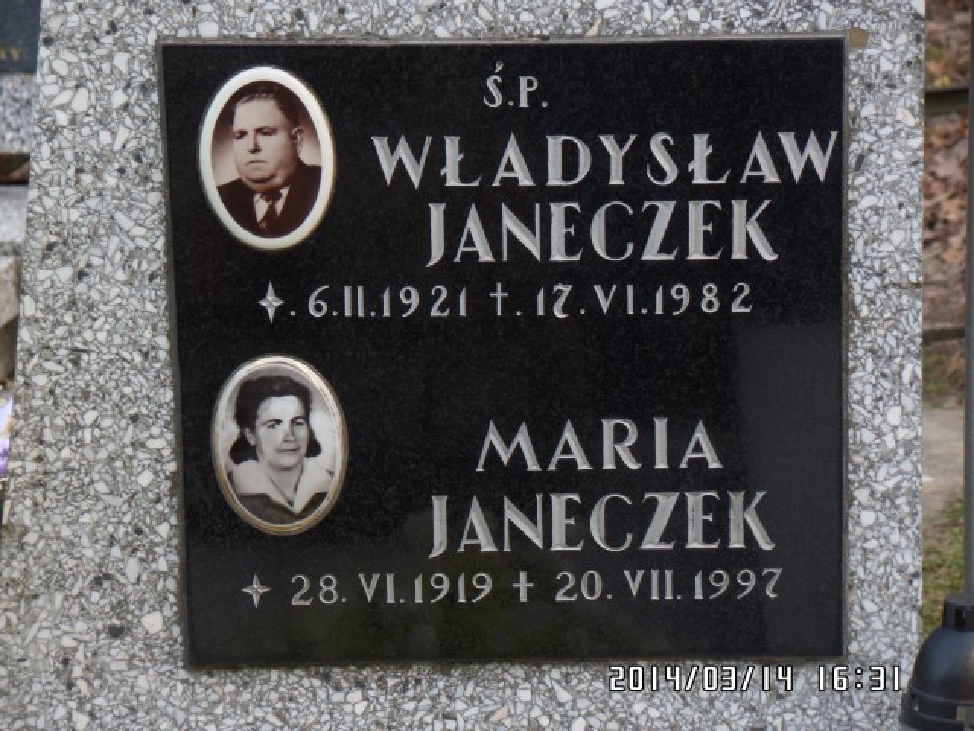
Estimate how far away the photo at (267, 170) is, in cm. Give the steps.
Opposite edges: (268, 66), (267, 250)
True size ≈ 12.1 cm
Size in the image = √((268 - 267)² + (250 - 66)²) = 184 px
Focal length ≈ 3970 px
Depth = focal length · true size / size in the image = 3970 · 12.1 / 184 = 261.1 cm
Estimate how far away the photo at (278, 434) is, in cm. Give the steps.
Opposite edges: (278, 354), (278, 535)
True size ≈ 12.1 cm
Size in the image = 535 - 354 = 181 px
Depth = focal length · true size / size in the image = 3970 · 12.1 / 181 = 265.4 cm
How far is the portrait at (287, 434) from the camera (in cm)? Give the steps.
Opposite edges: (278, 355), (278, 535)
True size ≈ 12.1 cm
Size in the image = 535 - 355 = 180 px
Depth = focal length · true size / size in the image = 3970 · 12.1 / 180 = 266.9 cm
